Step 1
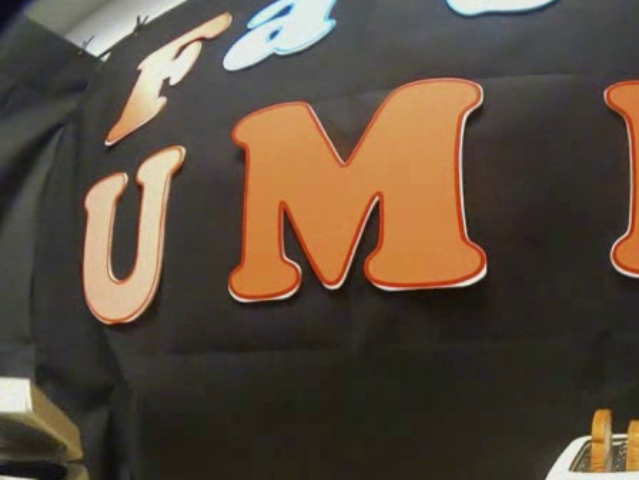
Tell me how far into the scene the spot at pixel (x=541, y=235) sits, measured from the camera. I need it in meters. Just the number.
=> 0.488
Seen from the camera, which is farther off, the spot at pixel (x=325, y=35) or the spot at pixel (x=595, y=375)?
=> spot at pixel (x=325, y=35)
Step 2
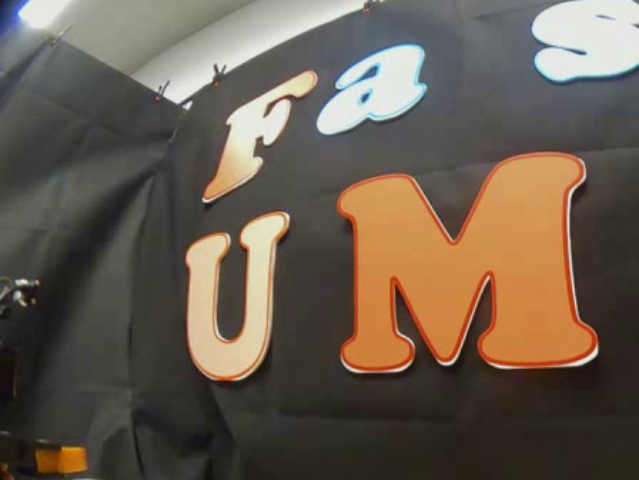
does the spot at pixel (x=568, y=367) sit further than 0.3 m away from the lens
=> yes
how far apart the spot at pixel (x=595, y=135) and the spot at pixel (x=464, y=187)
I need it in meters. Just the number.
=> 0.194
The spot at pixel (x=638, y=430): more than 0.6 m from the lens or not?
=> no
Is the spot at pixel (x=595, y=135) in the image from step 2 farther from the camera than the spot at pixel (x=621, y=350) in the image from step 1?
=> yes
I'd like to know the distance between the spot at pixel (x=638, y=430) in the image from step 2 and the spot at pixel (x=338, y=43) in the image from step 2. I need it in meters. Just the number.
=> 1.008
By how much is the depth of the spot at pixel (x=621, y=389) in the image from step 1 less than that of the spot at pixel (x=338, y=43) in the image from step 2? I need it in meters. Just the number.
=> 0.525
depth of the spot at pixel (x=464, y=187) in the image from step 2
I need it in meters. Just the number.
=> 0.591
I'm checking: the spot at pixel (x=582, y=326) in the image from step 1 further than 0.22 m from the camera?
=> yes
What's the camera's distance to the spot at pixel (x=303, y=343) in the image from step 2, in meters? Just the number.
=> 0.689
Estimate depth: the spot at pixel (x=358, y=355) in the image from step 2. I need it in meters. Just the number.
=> 0.613
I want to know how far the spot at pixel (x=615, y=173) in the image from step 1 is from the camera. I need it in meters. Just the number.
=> 0.466
